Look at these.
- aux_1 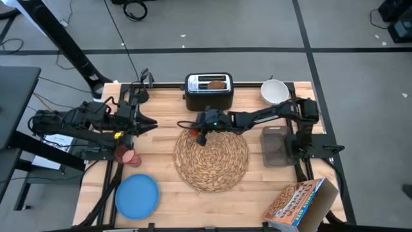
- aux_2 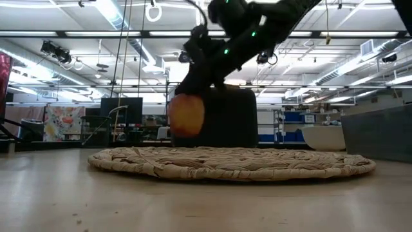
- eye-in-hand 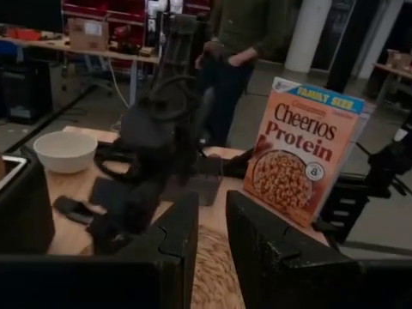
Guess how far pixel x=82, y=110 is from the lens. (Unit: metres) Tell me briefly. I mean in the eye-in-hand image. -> About 3.25 metres from the camera.
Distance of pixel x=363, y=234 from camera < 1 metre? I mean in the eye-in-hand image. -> no
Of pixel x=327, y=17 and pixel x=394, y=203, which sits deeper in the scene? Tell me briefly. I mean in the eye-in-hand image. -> Looks like pixel x=327, y=17.
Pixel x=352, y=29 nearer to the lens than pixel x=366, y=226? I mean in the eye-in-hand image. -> yes
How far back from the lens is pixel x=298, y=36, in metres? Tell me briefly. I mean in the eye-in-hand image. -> 5.32 metres, roughly.
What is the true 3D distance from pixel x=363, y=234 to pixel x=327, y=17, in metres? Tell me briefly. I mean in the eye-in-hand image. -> Approximately 4.47 metres.
